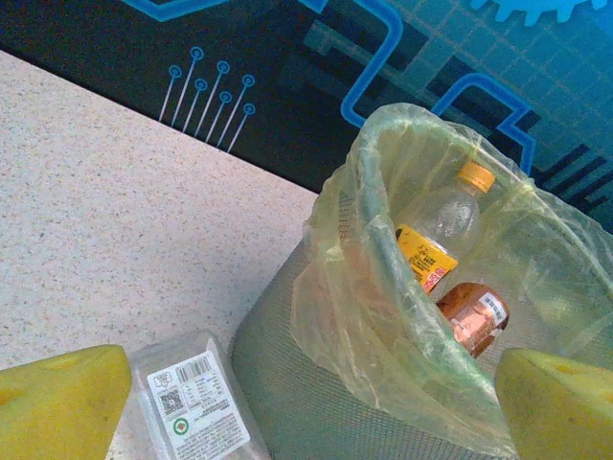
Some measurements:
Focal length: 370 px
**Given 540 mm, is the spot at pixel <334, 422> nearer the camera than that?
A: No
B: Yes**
B: Yes

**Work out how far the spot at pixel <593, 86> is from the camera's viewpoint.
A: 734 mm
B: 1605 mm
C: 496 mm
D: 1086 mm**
C: 496 mm

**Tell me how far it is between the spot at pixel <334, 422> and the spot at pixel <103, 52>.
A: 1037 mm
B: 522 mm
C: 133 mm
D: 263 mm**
B: 522 mm

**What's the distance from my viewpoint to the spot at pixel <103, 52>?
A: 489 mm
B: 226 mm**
A: 489 mm

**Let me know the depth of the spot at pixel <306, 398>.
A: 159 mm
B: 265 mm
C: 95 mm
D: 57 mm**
B: 265 mm

